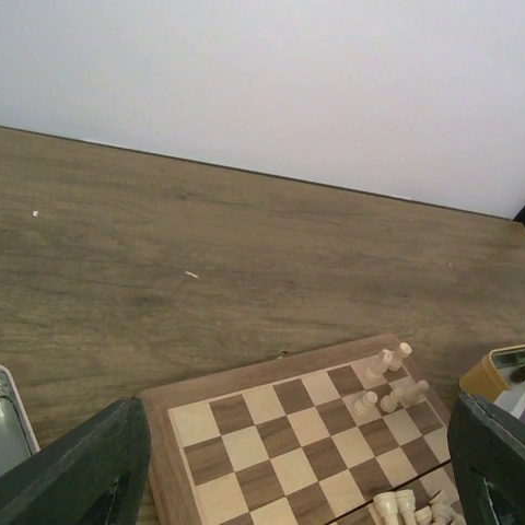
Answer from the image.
left or right for the pawn at pixel x=364, y=404 Answer: right
Lining up with the board at pixel x=260, y=443 — what's the left/right and up/down move for the gripper? Answer: left by 1.2 inches, down by 8.0 inches
Ignoring left-right and up-down, how far ahead of the fingers along the tool axis is the pawn at pixel x=364, y=404? Answer: 9.2 inches
How far in front of the tool tip does the board at pixel x=260, y=443 sit along the approach axis, ignoring sideways offset? Answer: 7.1 inches
